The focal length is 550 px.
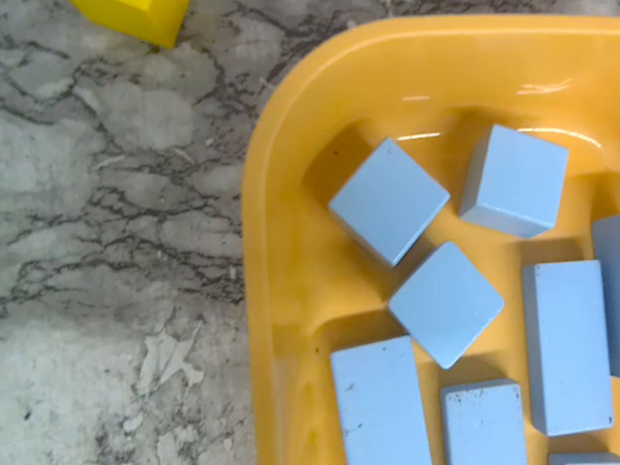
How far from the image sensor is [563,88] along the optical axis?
0.181m

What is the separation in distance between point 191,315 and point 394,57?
0.111 m

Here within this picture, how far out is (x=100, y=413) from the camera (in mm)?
211

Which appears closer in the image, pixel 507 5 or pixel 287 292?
pixel 287 292

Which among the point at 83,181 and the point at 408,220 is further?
the point at 83,181

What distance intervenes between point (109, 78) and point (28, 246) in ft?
0.195

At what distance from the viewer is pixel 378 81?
17.3 centimetres

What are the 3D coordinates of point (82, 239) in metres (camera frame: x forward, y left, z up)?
(0.216, 0.073, -0.002)

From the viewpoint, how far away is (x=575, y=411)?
0.606ft

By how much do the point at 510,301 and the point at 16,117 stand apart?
184 mm

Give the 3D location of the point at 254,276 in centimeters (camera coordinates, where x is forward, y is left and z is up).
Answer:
(14.8, 1.2, -1.0)

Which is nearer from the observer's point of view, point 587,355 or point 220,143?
point 587,355

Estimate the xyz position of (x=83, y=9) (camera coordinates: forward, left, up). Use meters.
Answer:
(0.212, 0.071, 0.071)

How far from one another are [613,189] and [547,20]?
0.293ft

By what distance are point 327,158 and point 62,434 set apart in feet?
0.400

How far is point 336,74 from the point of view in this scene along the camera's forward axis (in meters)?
0.157

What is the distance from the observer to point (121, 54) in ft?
0.722

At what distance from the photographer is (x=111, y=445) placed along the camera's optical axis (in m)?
0.210

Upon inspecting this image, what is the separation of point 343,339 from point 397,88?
87 millimetres

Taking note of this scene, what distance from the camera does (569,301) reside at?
0.617 ft

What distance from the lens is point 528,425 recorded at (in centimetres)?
19.9
